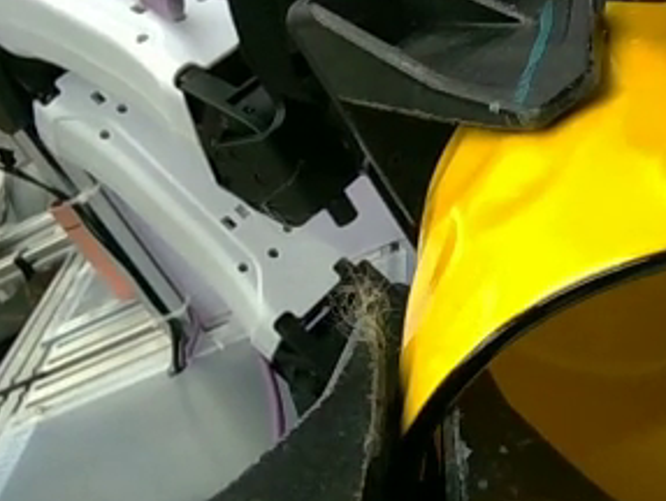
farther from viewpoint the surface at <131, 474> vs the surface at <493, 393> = the surface at <131, 474>
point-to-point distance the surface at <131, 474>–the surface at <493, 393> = 70cm
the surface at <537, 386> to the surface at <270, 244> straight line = 35cm
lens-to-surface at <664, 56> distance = 13cm
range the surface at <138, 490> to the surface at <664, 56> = 69cm
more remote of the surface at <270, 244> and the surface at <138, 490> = the surface at <138, 490>
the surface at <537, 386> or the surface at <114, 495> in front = the surface at <537, 386>
